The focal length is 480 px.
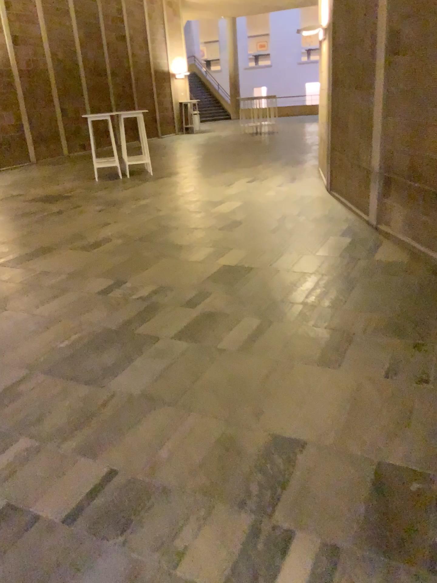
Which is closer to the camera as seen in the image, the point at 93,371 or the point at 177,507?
the point at 177,507

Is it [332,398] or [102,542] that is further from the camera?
[332,398]

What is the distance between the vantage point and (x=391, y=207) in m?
4.50

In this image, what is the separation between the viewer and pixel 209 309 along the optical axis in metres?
3.42

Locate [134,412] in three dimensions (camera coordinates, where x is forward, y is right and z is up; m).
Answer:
(2.35, -0.41, -0.62)

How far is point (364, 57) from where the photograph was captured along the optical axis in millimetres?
4879

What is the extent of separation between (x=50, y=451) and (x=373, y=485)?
1359 mm

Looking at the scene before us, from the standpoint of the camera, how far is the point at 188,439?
2.14 meters

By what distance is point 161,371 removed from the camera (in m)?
2.69

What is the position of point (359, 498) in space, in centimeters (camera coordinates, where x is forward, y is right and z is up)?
(176, 52, -78)

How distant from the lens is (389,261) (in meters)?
4.07

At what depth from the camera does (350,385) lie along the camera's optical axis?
8.07 ft

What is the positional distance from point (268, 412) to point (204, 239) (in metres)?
2.90

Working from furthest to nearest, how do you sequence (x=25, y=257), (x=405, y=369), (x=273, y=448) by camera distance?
(x=25, y=257), (x=405, y=369), (x=273, y=448)

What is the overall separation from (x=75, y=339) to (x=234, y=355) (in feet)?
3.51

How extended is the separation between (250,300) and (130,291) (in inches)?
38.9

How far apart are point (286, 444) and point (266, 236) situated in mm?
3059

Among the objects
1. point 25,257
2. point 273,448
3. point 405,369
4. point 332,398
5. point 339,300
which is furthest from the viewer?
point 25,257

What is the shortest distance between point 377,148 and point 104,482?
13.2 ft

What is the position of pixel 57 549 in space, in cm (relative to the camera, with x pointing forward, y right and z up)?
(165, -55, -90)

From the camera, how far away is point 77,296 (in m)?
3.81

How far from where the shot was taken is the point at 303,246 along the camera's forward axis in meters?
4.57
